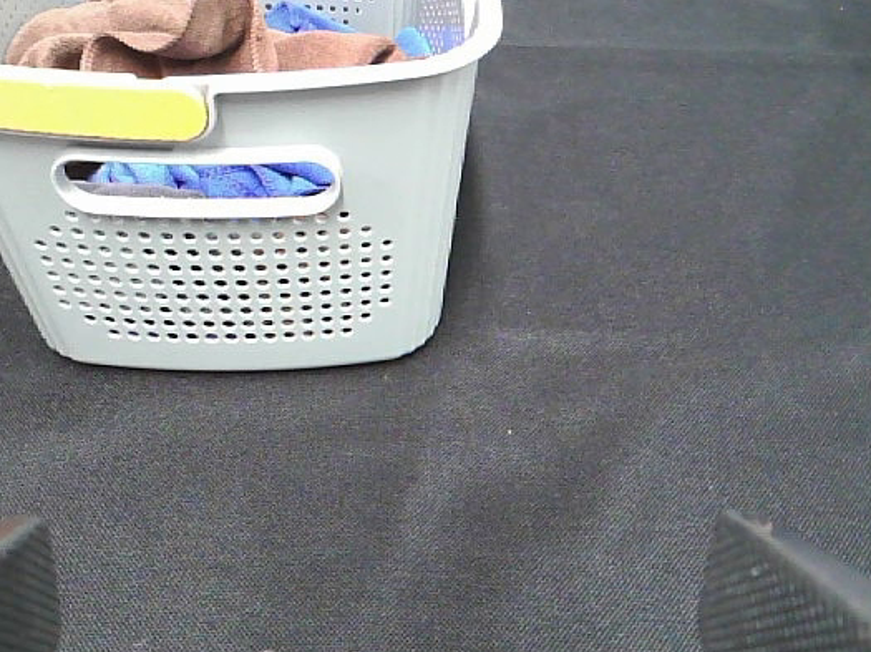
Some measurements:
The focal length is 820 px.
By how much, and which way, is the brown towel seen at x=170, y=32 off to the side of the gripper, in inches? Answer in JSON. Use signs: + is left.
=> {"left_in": 4.1}
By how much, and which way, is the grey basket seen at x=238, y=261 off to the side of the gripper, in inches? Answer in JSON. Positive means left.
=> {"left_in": 2.6}
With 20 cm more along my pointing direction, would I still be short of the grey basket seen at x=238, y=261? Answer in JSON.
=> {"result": true}
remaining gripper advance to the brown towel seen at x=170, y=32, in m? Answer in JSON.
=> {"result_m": 0.356}
